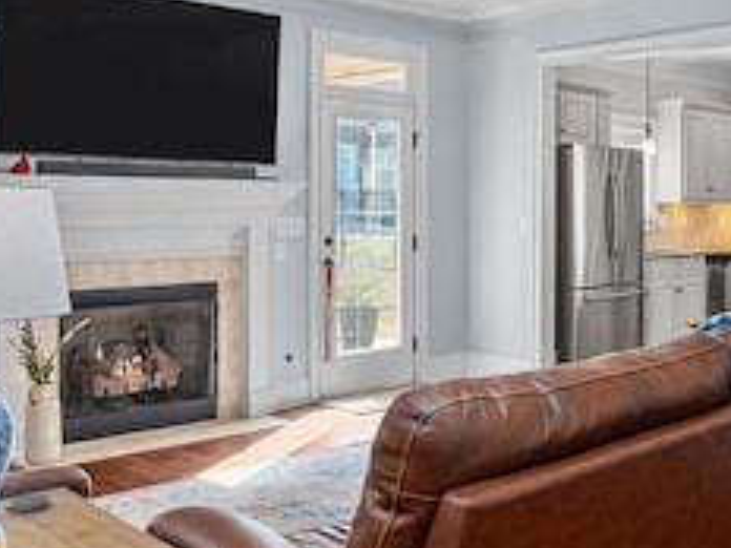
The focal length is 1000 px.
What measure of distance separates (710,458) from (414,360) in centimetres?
517

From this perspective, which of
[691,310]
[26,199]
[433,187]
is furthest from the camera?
[691,310]

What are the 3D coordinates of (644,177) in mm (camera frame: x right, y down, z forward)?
(2274, -779, 7812)

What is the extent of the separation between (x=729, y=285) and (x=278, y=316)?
4.36 m

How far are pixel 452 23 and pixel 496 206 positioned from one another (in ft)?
4.48

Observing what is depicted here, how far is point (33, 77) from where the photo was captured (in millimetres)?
5332

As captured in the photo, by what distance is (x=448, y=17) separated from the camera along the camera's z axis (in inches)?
274

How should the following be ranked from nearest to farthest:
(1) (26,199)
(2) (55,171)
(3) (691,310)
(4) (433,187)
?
(1) (26,199) → (2) (55,171) → (4) (433,187) → (3) (691,310)

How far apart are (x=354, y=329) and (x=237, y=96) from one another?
5.74 ft

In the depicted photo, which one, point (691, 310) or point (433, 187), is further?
point (691, 310)

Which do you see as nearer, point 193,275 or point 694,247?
point 193,275

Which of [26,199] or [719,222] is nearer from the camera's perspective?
[26,199]

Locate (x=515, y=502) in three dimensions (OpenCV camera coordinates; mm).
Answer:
(250, 367, 1635)

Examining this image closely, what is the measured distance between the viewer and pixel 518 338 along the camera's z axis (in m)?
6.99

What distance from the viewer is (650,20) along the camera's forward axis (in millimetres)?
6005

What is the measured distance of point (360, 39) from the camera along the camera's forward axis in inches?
260

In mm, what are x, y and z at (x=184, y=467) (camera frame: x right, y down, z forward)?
(-828, 913, 5124)

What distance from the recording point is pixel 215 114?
5934 millimetres

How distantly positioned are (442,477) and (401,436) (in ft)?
0.30

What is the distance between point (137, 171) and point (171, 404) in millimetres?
1343

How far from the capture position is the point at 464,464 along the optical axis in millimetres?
1642

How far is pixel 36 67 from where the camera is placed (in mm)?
5337

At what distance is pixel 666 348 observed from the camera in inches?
81.2
